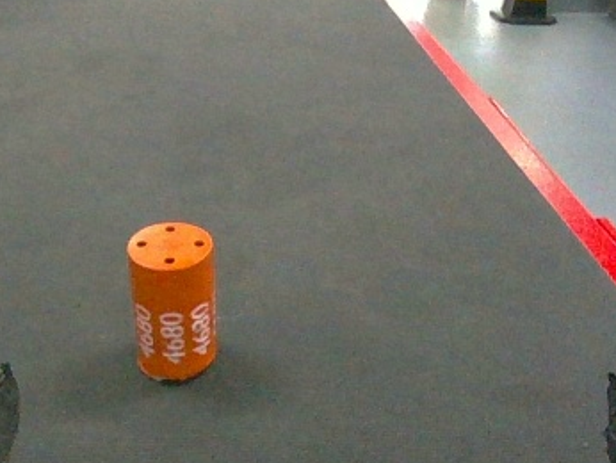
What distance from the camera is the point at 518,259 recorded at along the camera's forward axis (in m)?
0.522

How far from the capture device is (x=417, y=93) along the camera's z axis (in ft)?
2.693

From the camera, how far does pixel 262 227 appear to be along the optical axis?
546 millimetres

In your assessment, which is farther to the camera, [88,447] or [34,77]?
[34,77]

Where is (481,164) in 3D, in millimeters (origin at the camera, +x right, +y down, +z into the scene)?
(157, -61, 664)

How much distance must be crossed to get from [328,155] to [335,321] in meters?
0.252

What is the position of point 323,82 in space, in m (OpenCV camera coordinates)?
(0.016, -0.176, 0.840)

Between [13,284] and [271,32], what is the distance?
0.644 m

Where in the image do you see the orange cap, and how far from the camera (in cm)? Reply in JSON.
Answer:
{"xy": [171, 303], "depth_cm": 36.4}

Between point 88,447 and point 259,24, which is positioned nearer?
point 88,447

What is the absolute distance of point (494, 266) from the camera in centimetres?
51.4

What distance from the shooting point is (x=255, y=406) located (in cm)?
38.2

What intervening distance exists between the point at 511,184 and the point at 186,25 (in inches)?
23.49

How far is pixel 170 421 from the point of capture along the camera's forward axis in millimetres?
369

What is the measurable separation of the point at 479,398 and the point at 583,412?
53mm

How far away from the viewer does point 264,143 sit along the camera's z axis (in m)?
0.685

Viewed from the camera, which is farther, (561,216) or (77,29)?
(77,29)

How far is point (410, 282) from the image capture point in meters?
0.490
